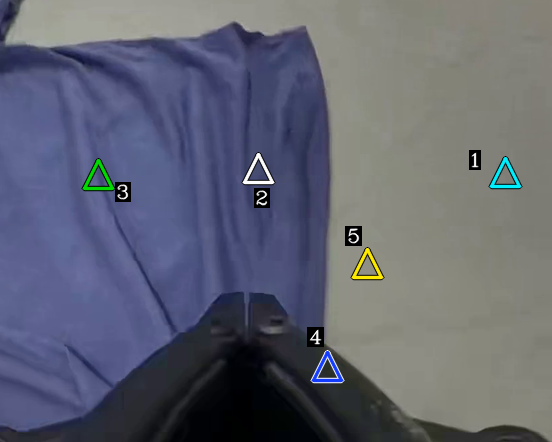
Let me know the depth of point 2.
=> Approximately 26.5 cm.
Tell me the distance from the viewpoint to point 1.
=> Approximately 29.2 cm.
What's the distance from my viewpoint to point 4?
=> Estimated at 8.0 cm.
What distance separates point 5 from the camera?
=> Looks like 25.1 cm.
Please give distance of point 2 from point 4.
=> That's roughly 19.8 cm.
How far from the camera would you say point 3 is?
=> About 25.4 cm from the camera.
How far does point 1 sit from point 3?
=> Roughly 33.1 cm.
